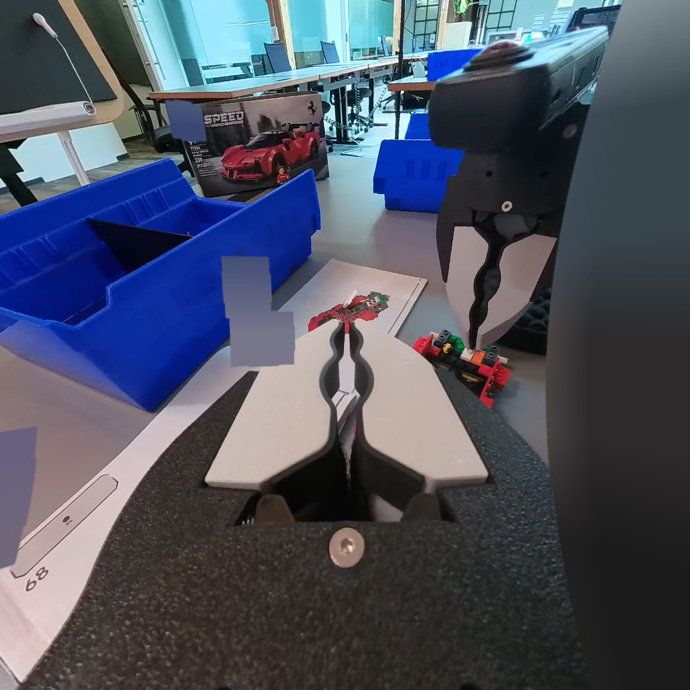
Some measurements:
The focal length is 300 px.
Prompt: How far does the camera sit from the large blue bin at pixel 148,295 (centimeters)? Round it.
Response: That's 19 centimeters.

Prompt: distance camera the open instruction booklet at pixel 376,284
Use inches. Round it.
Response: About 13 inches from the camera.

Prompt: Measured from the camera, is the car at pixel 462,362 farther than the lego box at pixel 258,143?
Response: no

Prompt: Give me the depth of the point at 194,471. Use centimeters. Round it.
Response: That's 7 centimeters.

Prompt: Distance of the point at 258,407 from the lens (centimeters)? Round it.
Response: 8 centimeters, roughly.

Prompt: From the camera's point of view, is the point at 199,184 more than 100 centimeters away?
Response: no

